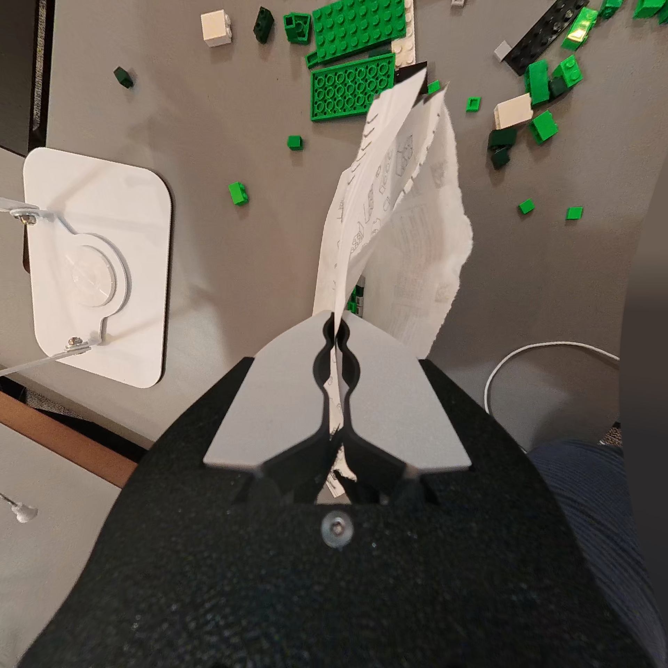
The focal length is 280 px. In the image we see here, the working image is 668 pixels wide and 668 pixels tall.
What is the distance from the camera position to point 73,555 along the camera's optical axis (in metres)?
0.345

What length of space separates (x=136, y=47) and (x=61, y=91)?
89 millimetres

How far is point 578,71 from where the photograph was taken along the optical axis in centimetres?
17.9

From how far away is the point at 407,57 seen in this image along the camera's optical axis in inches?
7.89

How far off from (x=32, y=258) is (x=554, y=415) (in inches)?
21.36

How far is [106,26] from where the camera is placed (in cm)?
23.9

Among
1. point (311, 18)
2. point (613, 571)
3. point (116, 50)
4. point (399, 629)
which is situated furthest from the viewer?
point (116, 50)

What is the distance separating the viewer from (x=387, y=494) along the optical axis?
7.2 cm

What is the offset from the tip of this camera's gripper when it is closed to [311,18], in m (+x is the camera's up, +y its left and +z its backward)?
(0.227, 0.017, -0.066)

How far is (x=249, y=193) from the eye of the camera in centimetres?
24.9

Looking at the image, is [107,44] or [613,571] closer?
[613,571]

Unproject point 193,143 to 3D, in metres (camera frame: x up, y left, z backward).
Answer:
(0.169, 0.124, -0.248)

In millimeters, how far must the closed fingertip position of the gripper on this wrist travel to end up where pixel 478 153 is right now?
177

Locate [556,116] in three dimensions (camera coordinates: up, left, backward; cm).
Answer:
(15.1, -15.5, -19.5)

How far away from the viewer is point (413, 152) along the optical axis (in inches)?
4.74

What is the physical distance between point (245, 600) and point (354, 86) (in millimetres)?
278

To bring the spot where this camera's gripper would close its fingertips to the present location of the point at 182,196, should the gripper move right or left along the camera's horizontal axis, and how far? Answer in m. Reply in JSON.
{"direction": "left", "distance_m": 0.142}

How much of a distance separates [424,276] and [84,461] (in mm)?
399

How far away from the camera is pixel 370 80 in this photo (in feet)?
0.660

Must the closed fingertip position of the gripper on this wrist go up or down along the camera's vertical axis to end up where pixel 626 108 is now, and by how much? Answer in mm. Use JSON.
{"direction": "up", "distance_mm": 141}

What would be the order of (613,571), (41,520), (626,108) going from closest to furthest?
(613,571) → (626,108) → (41,520)

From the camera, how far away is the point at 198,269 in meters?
0.276

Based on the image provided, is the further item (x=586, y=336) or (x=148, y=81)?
(x=148, y=81)

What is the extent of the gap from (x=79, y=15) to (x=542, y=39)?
1.212ft

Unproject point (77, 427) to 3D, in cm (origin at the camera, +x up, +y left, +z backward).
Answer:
(-11.9, 32.9, -35.8)

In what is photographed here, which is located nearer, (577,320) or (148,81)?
(577,320)
